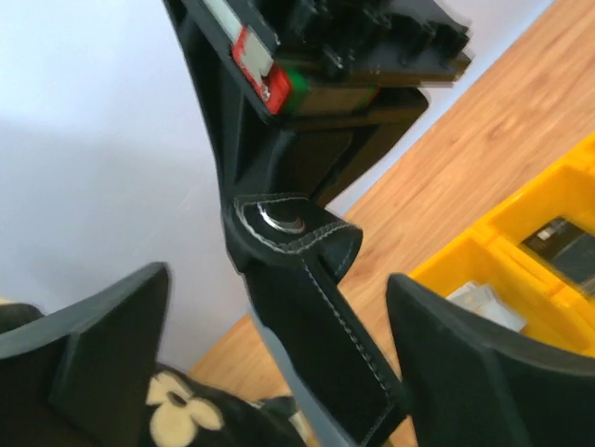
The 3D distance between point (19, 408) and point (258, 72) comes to 7.2cm.
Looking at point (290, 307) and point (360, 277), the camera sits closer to point (290, 307).
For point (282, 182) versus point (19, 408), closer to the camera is point (19, 408).
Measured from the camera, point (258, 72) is 8.0cm away.
